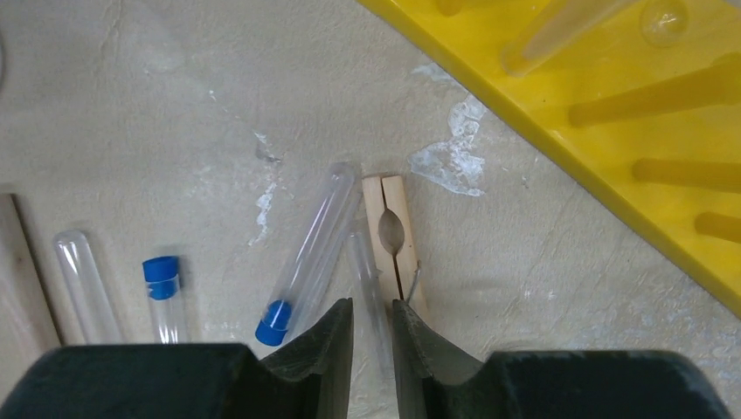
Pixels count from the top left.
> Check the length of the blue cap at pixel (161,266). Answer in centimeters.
1.9 centimeters
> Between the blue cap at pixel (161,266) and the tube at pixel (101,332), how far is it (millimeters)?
53 millimeters
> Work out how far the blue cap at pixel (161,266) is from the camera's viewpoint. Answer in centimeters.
16.2 centimeters
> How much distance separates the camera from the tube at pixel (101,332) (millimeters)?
178 millimeters
